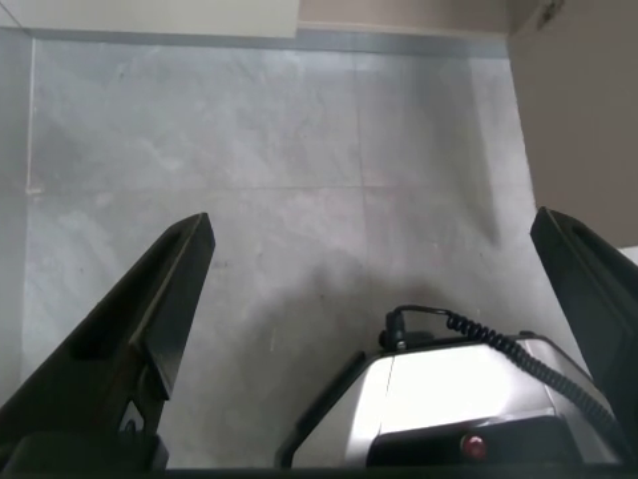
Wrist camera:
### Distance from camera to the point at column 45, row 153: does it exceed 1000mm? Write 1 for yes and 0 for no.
0

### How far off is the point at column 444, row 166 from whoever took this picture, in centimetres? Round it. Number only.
80

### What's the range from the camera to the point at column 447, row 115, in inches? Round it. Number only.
32

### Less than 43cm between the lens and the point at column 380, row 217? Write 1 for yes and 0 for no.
0

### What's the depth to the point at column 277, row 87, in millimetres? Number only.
768

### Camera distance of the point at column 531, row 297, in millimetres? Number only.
783

